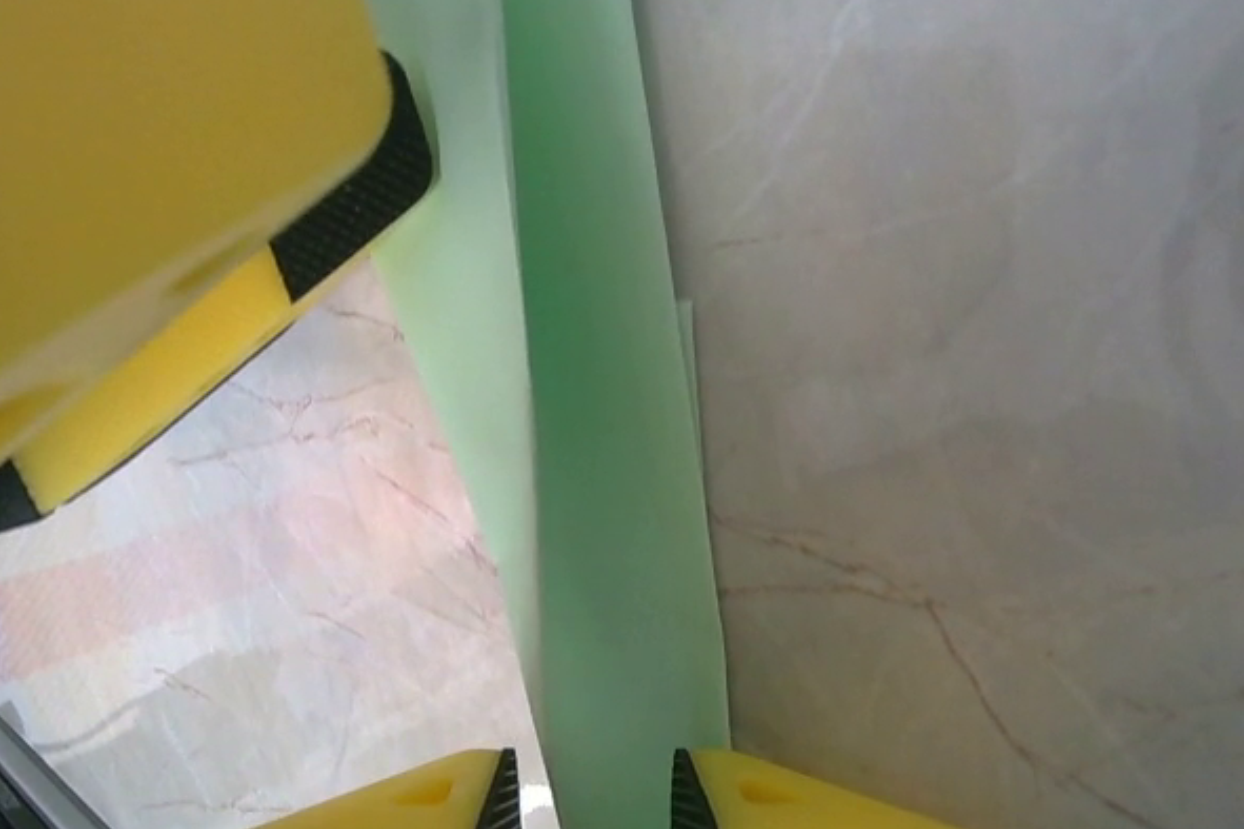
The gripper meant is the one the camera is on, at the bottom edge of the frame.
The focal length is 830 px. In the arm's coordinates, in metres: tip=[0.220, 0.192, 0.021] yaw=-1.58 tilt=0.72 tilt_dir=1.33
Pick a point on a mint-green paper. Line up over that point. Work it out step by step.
Mint-green paper: pixel (529, 276)
Going straight down, the gripper lands at: (648, 748)
Gap right in the image ~ -0.016 m
Gap up in the image ~ 0.055 m
Image right, in the arm's axes = (cos(yaw), sin(yaw)) = (cos(-1.58), sin(-1.58)) = (-0.009, -1.000)
Image up, in the arm's axes = (-sin(yaw), cos(yaw)) = (1.000, -0.009)
Move = gap right * image right + gap up * image up = -0.016 * (-0.009, -1.000) + 0.055 * (1.000, -0.009) = (0.055, 0.016) m
Goal = tip + move = (0.220, 0.192) + (0.055, 0.016) = (0.275, 0.208) m
Length of the move = sqrt(0.055**2 + 0.016**2) = 0.057 m
Lined up before the move (within 0.02 m)? 0.057 >= 0.02, so no
